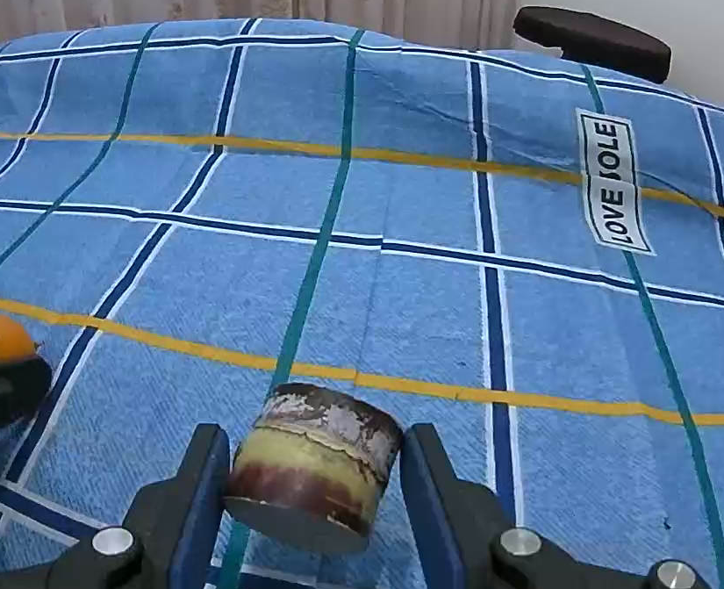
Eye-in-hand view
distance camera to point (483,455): 16 cm
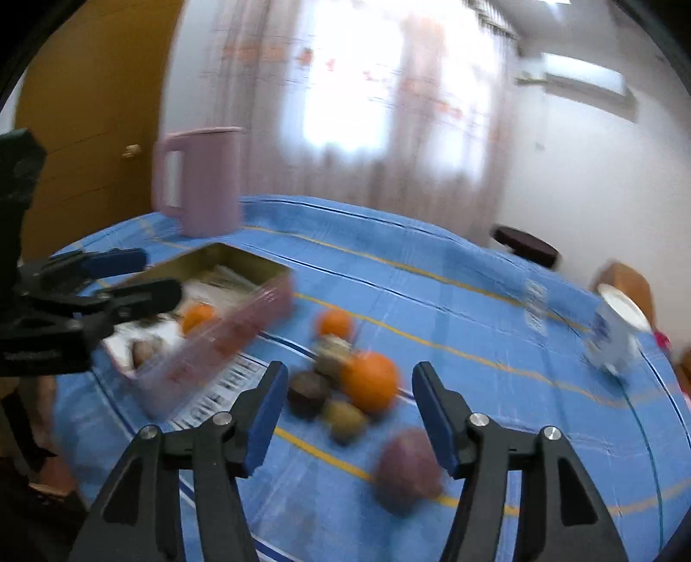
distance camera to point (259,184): 104 cm
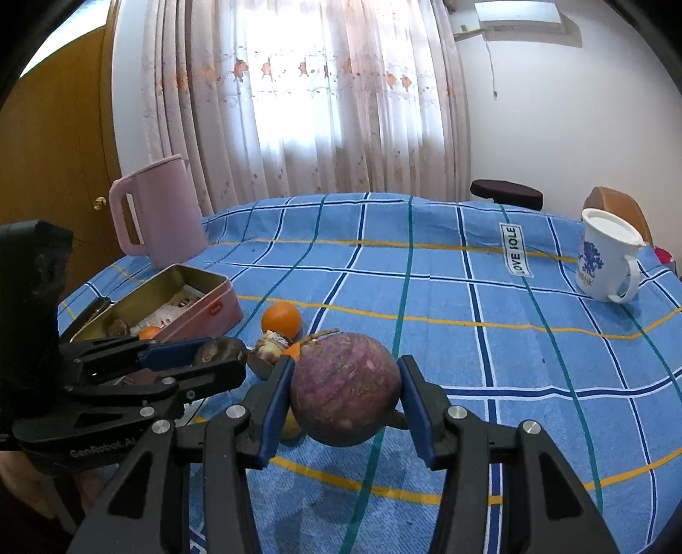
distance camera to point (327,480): 13 cm
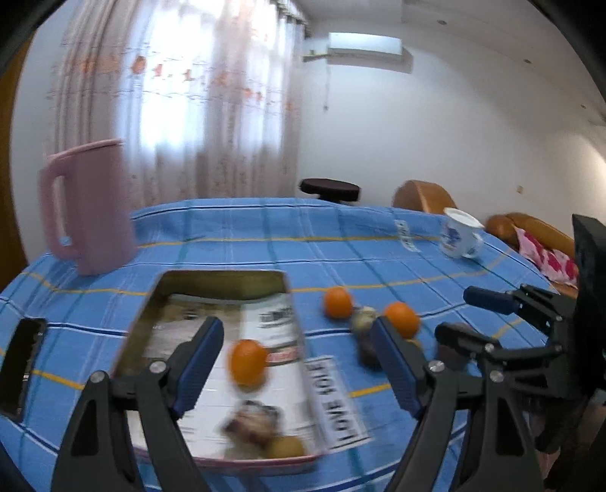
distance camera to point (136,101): 65 cm
